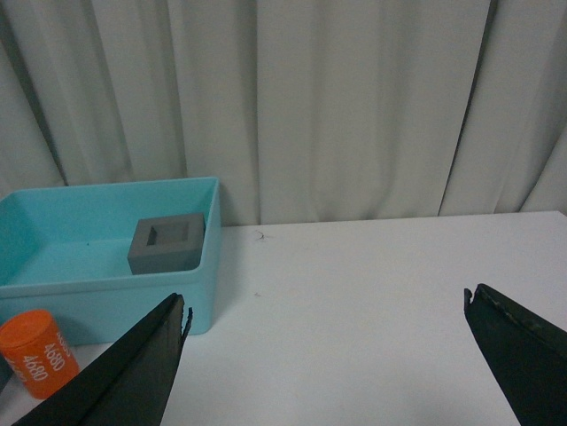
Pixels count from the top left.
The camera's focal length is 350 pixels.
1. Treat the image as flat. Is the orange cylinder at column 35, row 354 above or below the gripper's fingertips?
below
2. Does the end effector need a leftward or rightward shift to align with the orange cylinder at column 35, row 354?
left
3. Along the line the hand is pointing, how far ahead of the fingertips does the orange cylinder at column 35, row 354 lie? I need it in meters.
about 0.140 m
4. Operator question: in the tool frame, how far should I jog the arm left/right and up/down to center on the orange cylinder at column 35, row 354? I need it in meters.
0.239 m left, 0.203 m down
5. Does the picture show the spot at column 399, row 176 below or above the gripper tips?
above
